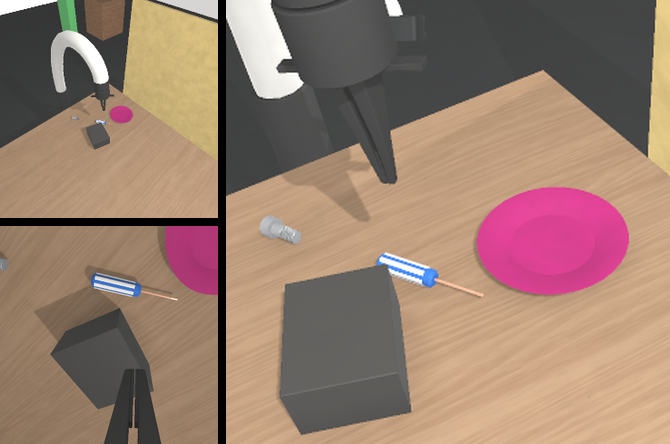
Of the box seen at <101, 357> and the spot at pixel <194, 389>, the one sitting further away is the spot at pixel <194, 389>.
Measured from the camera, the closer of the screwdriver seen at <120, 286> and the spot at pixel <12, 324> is the screwdriver seen at <120, 286>.
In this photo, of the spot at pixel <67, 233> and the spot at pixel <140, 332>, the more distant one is the spot at pixel <140, 332>.
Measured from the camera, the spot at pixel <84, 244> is 221 mm away.
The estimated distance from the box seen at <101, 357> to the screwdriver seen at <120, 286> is 102 mm.
